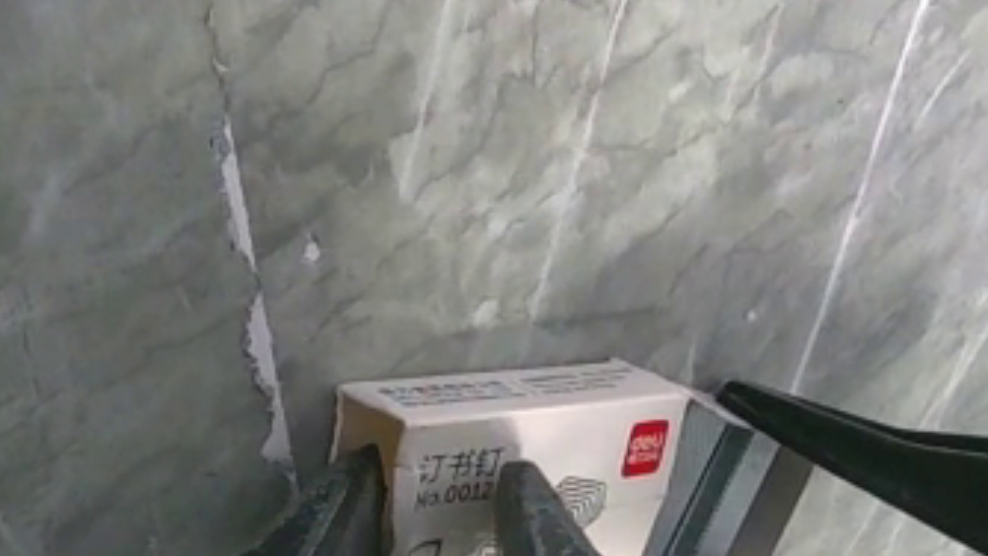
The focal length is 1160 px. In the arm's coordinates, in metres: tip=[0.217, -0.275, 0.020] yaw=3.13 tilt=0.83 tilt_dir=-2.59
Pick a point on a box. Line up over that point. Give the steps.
Box: at (596, 427)
Where the gripper would land: (438, 482)
Gap right in the picture ≈ 0.023 m
Gap up in the picture ≈ 0.001 m
Picture right, in the arm's axes = (cos(yaw), sin(yaw)) = (cos(3.13), sin(3.13)) = (-1.000, 0.012)
Picture up, in the arm's axes = (-sin(yaw), cos(yaw)) = (-0.012, -1.000)
Move = gap right × picture right + gap up × picture up = 0.023 × (-1.000, 0.012) + 0.001 × (-0.012, -1.000) = (-0.023, -0.001) m
Target = tip + move = (0.217, -0.275) + (-0.023, -0.001) = (0.194, -0.276) m
Length of the move = √((-0.023)² + (-0.001)²) = 0.023 m
Lined up to begin with (within 0.02 m)? 0.023 ≥ 0.02, so no
